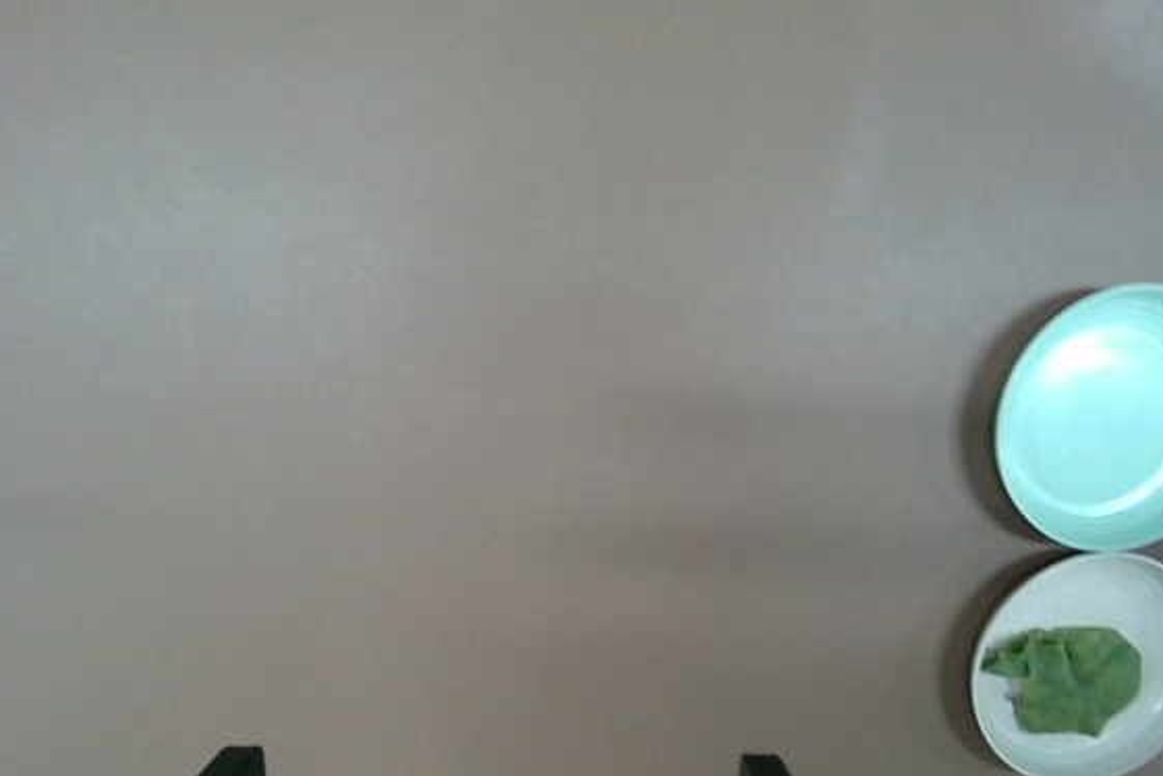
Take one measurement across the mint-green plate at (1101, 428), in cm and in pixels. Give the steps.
Physical size ≈ 19.5 cm
Opposite edges: (1102, 291), (1102, 548)
Size in the image = 548 - 291 = 257 px
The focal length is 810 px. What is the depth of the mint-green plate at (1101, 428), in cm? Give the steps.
Distance from the camera = focal length · physical size / size in the image = 810 · 19.5 / 257 = 61.5 cm
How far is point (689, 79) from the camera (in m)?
0.544
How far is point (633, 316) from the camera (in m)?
0.573
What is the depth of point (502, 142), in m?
0.543
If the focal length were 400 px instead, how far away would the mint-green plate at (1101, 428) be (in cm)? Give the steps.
Distance from the camera = focal length · physical size / size in the image = 400 · 19.5 / 257 = 30.4 cm
